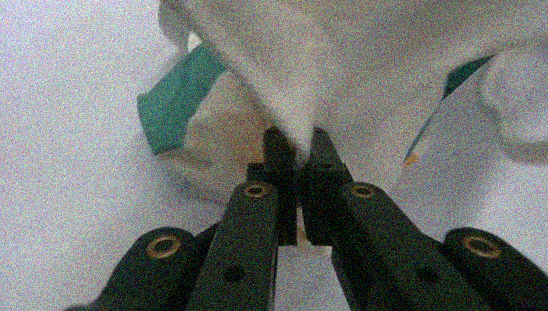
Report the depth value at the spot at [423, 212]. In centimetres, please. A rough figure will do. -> The scene depth at the spot at [423, 212] is 17 cm.
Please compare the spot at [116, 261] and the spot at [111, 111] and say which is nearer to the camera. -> When the spot at [116, 261] and the spot at [111, 111] are compared by distance to the camera, the closer is the spot at [116, 261].
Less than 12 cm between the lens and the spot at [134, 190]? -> no
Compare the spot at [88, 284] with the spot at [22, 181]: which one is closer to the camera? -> Of the two, the spot at [88, 284] and the spot at [22, 181], the one nearest the camera is the spot at [88, 284].
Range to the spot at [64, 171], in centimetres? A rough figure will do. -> The scene depth at the spot at [64, 171] is 16 cm.
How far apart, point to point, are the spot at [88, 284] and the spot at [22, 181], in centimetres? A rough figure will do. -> From the spot at [88, 284] to the spot at [22, 181] it is 7 cm.
